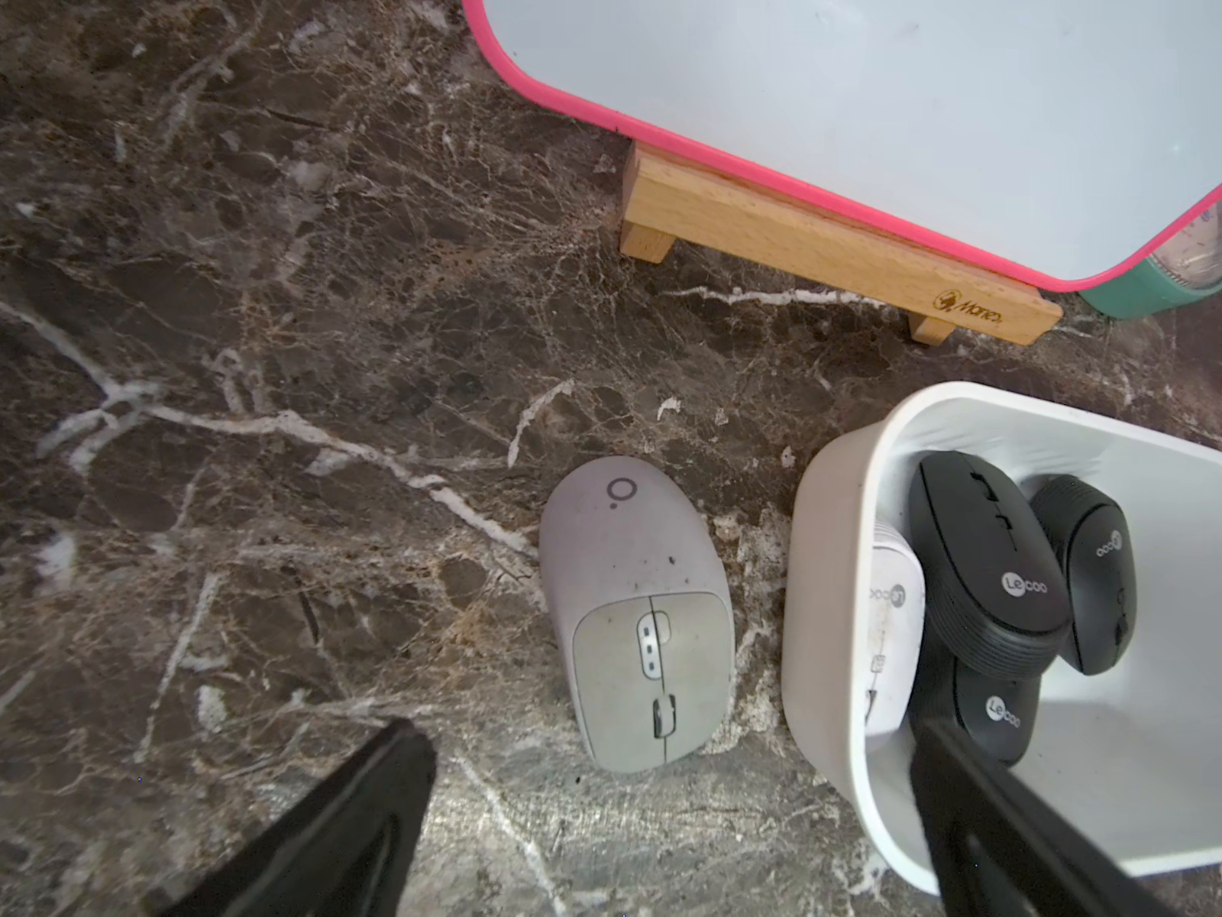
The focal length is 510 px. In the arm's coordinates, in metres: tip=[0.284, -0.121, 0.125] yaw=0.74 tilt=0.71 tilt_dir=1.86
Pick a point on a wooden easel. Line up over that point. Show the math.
Wooden easel: pixel (680, 202)
Where the gripper would land: (587, 659)
Error right in the image ≈ 0.021 m
Error up in the image ≈ 0.138 m
Image right, in the arm's axes = (cos(yaw), sin(yaw)) = (cos(0.74), sin(0.74)) = (0.738, 0.674)
Image up, in the arm's axes = (-sin(yaw), cos(yaw)) = (-0.674, 0.738)
Move = error right × image right + error up × image up = 0.021 × (0.738, 0.674) + 0.138 × (-0.674, 0.738) = (-0.078, 0.116) m
New position = tip + move = (0.284, -0.121) + (-0.078, 0.116) = (0.206, -0.005) m
Distance to move = √((-0.078)² + 0.116²) = 0.140 m
Already lined up (within 0.02 m)? 0.140 ≥ 0.02, so no
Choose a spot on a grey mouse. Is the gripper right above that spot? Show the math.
Grey mouse: pixel (635, 584)
Where the gripper would land: (587, 659)
Error right in the image ≈ 0.014 m
Error up in the image ≈ 0.023 m
Image right, in the arm's axes = (cos(yaw), sin(yaw)) = (cos(0.74), sin(0.74)) = (0.738, 0.674)
Image up, in the arm's axes = (-sin(yaw), cos(yaw)) = (-0.674, 0.738)
Move = error right × image right + error up × image up = 0.014 × (0.738, 0.674) + 0.023 × (-0.674, 0.738) = (-0.005, 0.026) m
New position = tip + move = (0.284, -0.121) + (-0.005, 0.026) = (0.279, -0.095) m
Distance to move = √((-0.005)² + 0.026²) = 0.026 m
Lined up (within 0.02 m)? 0.026 ≥ 0.02, so no
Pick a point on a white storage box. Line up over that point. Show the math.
White storage box: pixel (1154, 759)
Where the gripper would land: (587, 659)
Error right in the image ≈ 0.299 m
Error up in the image ≈ -0.069 m
Image right, in the arm's axes = (cos(yaw), sin(yaw)) = (cos(0.74), sin(0.74)) = (0.738, 0.674)
Image up, in the arm's axes = (-sin(yaw), cos(yaw)) = (-0.674, 0.738)
Move = error right × image right + error up × image up = 0.299 × (0.738, 0.674) + (-0.069) × (-0.674, 0.738) = (0.267, 0.151) m
New position = tip + move = (0.284, -0.121) + (0.267, 0.151) = (0.551, 0.030) m
Distance to move = √(0.267² + 0.151²) = 0.307 m
Already lined up (within 0.02 m)? 0.307 ≥ 0.02, so no
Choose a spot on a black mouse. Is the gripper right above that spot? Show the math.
Black mouse: pixel (1082, 520)
Where the gripper would land: (587, 659)
Error right in the image ≈ 0.246 m
Error up in the image ≈ 0.045 m
Image right, in the arm's axes = (cos(yaw), sin(yaw)) = (cos(0.74), sin(0.74)) = (0.738, 0.674)
Image up, in the arm's axes = (-sin(yaw), cos(yaw)) = (-0.674, 0.738)
Move = error right × image right + error up × image up = 0.246 × (0.738, 0.674) + 0.045 × (-0.674, 0.738) = (0.151, 0.199) m
New position = tip + move = (0.284, -0.121) + (0.151, 0.199) = (0.435, 0.078) m
Distance to move = √(0.151² + 0.199²) = 0.250 m
Lined up (within 0.02 m)? 0.250 ≥ 0.02, so no
